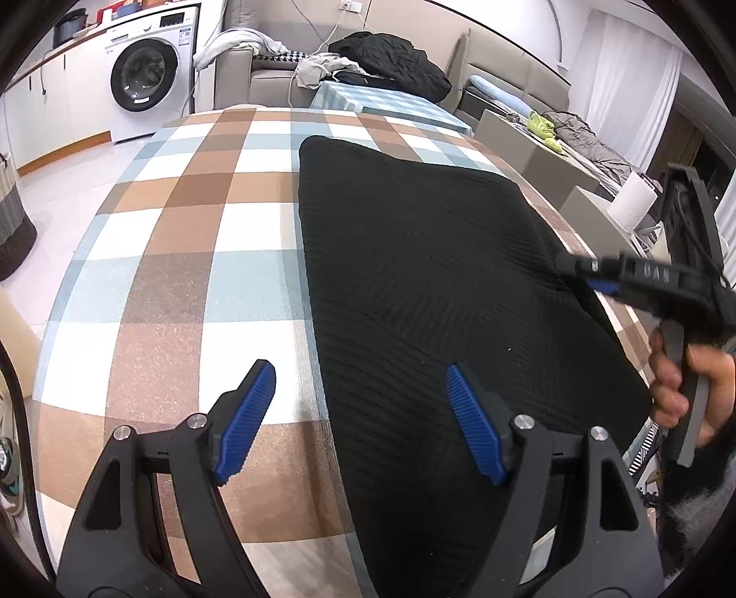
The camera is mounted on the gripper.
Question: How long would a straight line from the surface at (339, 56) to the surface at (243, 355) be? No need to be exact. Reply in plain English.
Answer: It's about 1.75 metres.

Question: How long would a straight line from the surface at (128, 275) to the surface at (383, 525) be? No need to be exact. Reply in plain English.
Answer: It's about 0.24 metres.

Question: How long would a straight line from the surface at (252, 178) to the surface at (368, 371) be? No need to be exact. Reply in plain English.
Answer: It's about 0.26 metres.

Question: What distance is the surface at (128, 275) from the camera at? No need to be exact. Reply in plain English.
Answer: Maybe 0.17 metres.

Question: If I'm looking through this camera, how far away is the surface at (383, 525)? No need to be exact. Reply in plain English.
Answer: Around 0.09 metres.

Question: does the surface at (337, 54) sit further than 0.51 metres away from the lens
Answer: Yep.

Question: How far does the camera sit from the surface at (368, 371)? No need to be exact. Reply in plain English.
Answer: It's 0.13 metres away.

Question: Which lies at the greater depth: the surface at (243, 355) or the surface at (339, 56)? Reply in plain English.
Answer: My answer is the surface at (339, 56).

